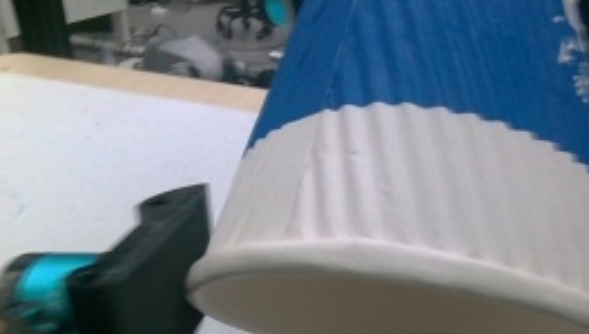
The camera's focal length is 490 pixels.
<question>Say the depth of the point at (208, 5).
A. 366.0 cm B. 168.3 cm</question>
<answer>A. 366.0 cm</answer>
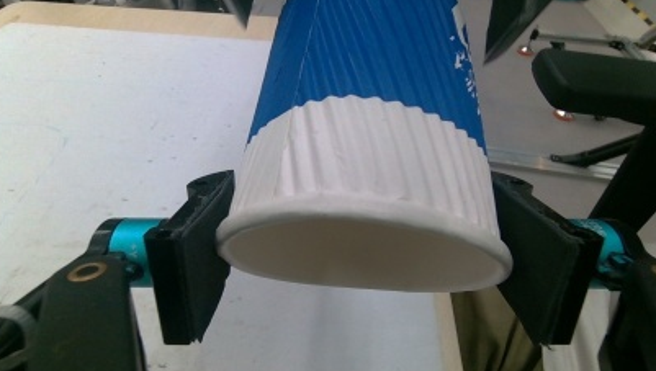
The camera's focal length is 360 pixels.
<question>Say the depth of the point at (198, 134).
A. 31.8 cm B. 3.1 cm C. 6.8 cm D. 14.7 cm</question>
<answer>A. 31.8 cm</answer>
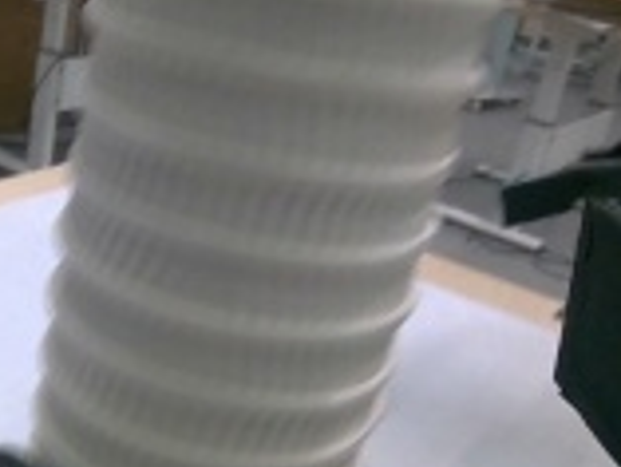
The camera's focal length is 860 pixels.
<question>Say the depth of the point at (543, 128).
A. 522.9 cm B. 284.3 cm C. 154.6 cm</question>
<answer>B. 284.3 cm</answer>
